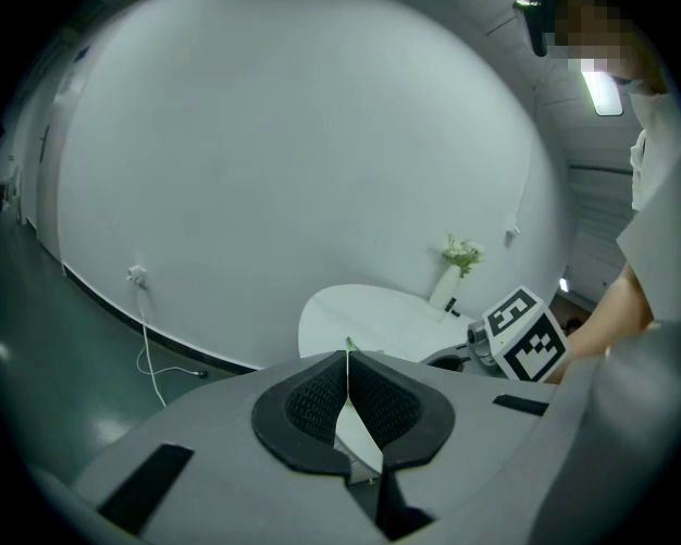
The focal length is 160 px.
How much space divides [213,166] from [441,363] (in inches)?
30.47

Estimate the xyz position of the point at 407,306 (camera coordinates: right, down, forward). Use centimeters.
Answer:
(23.3, 11.8, 54.4)

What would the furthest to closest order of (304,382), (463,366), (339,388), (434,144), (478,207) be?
1. (478,207)
2. (434,144)
3. (463,366)
4. (339,388)
5. (304,382)

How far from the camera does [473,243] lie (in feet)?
1.877

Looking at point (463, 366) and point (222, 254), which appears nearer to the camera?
point (463, 366)

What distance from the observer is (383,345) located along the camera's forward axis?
28.4cm

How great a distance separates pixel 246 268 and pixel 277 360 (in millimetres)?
492

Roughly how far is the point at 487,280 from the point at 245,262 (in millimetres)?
1242

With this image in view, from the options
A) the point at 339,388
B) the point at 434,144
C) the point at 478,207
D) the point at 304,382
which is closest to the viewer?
the point at 304,382

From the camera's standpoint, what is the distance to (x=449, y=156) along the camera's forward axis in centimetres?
51.0

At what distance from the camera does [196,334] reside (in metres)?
0.624

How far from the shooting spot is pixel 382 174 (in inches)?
20.38

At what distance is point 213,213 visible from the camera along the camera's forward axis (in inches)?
18.81

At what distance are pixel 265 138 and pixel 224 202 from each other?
25.4cm

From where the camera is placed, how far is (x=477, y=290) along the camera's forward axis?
783 millimetres

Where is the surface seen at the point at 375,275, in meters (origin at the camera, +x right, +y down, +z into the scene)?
(0.142, 0.013, 0.653)

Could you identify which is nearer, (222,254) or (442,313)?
(222,254)

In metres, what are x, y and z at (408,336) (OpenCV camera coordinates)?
(0.155, 0.148, 0.347)

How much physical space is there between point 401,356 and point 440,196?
0.625m

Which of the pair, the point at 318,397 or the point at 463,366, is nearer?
the point at 318,397

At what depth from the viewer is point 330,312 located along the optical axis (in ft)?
1.059

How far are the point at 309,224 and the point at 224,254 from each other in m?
0.333

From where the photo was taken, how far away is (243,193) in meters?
0.474
